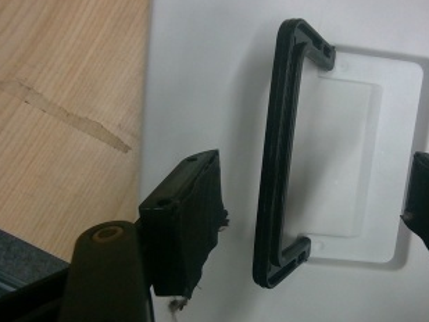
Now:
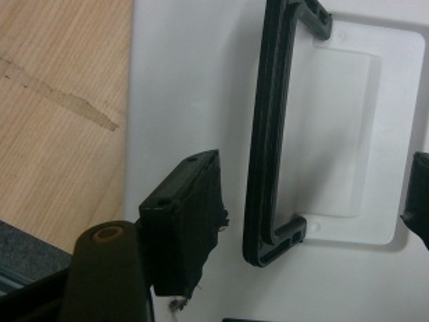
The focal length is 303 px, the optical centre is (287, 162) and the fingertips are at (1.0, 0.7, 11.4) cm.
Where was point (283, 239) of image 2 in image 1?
[290, 260]
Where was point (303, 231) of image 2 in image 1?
[307, 250]
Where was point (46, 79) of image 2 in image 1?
[63, 104]
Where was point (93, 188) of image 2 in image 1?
[106, 206]
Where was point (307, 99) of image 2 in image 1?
[312, 127]
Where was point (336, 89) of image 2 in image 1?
[339, 116]
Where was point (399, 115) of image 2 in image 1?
[398, 140]
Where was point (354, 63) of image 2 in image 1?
[356, 91]
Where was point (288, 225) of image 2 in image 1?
[293, 246]
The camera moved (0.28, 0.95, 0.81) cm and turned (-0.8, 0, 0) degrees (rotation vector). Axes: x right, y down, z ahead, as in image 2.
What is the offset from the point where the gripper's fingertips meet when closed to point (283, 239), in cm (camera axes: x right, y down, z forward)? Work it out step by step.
Match in image 1: (290, 260)
Lens distortion: small
Without the rotation = (290, 260) rotated by (0.8, 0, 0) degrees = (290, 255)
Disparity in y = 255 - 239 = 16 px
Pixels from centre = 255 - 162 = 93 px
Depth = (focal length * move down - pixels from centre * move ahead) / disparity = (303 * 0.95 - 93 * 0.81) / 16 = (287.85 - 75.33) / 16 = 212.52 / 16 = 13.3 cm
Right of the camera = (x - centre x) * depth / focal length = (283 - 287) * 13.3 / 303 = -0.2 cm
Down from the camera = (y - centre y) * depth / focal length = (239 - 162) * 13.3 / 303 = 3.4 cm
From the fingertips = (right, down, depth) - fingertips = (-0.2, 3.4, 13.3) - (1.0, 0.7, 11.4) = (-1.2, 2.7, 1.9) cm
Between the fingers? no
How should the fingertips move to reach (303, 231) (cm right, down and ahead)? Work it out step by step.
Match in image 1: (307, 250)
Lens distortion: small
Without the rotation = (307, 250) rotated by (0.8, 0, 0) degrees = (307, 245)
Disparity in y = 245 - 231 = 14 px
Pixels from centre = 245 - 162 = 83 px
Depth = (focal length * move down - pixels from centre * move ahead) / disparity = (303 * 0.95 - 83 * 0.81) / 14 = (287.85 - 67.23) / 14 = 220.62 / 14 = 15.8 cm
Right of the camera = (x - centre x) * depth / focal length = (303 - 287) * 15.8 / 303 = 0.8 cm
Down from the camera = (y - centre y) * depth / focal length = (231 - 162) * 15.8 / 303 = 3.6 cm
From the fingertips = (right, down, depth) - fingertips = (0.8, 3.6, 15.8) - (1.0, 0.7, 11.4) = (-0.2, 2.9, 4.4) cm
Between the fingers? no
